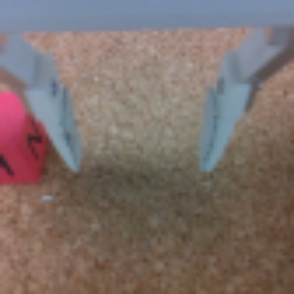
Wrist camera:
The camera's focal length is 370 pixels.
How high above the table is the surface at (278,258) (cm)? 0.0 cm.
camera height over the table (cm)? 17.3 cm.
